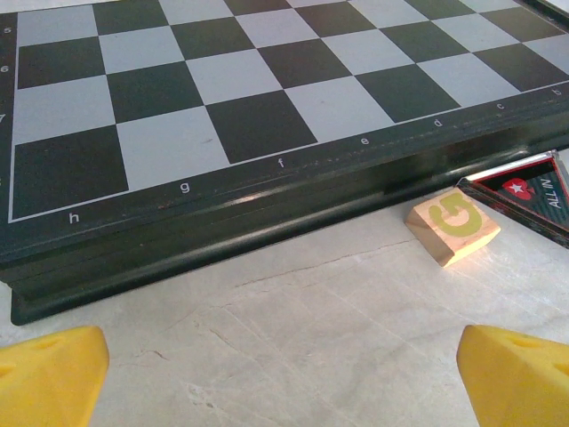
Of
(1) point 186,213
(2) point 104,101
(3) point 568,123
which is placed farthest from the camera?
(3) point 568,123

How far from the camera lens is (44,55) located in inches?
7.07

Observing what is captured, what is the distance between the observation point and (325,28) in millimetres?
210

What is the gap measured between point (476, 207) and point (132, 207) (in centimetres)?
15.5

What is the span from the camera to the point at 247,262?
0.529 ft

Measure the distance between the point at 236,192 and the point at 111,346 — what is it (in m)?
0.08

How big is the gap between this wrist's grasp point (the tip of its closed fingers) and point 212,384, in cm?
5.4

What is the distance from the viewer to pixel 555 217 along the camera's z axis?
0.580ft

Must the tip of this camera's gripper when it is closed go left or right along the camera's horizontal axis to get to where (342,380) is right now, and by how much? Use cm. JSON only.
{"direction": "right", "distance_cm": 2.4}

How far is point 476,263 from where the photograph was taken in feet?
0.55

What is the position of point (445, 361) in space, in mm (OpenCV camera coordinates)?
(67, 59, 139)

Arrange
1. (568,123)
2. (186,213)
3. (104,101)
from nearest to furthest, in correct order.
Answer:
(186,213)
(104,101)
(568,123)

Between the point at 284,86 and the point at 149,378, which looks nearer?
the point at 149,378

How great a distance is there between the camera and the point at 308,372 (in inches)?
5.30

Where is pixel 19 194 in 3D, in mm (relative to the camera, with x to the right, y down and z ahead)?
(-96, -7, 127)

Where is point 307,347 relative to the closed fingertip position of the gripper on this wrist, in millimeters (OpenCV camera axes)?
(10, 18, 47)

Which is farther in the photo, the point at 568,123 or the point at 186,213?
the point at 568,123

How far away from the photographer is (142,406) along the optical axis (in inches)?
4.93

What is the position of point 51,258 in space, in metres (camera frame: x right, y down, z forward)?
(-0.079, 0.015, 0.120)

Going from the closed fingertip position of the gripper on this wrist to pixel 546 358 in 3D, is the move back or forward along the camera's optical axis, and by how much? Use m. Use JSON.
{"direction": "back", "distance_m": 0.021}

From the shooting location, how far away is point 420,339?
0.14 meters

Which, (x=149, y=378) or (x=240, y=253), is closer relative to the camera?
(x=149, y=378)

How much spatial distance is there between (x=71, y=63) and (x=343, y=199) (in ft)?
0.51

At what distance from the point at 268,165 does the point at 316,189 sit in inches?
0.91

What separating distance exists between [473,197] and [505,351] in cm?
12.9

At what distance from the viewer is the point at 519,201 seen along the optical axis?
181mm

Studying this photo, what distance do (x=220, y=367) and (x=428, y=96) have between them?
0.521 feet
